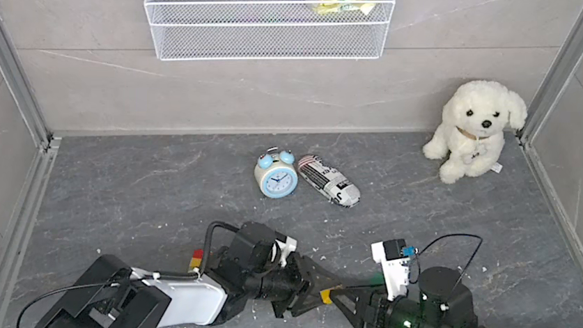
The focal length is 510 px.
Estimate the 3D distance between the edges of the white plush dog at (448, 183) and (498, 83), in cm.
23.8
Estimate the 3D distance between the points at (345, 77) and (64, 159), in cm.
68.4
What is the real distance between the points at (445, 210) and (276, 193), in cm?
36.7
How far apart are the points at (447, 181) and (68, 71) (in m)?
0.879
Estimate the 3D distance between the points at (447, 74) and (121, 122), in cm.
77.6
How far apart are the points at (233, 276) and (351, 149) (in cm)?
55.4
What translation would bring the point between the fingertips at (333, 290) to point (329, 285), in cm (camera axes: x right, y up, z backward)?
-1.4, 1.7, 4.1
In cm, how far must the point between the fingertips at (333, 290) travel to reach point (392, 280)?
13.1
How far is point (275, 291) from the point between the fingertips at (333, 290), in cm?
13.1
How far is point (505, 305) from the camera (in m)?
0.952
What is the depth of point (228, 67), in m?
1.121
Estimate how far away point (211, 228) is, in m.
0.826
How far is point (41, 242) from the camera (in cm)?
104.4
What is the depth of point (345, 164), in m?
1.180
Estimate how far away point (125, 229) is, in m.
1.059
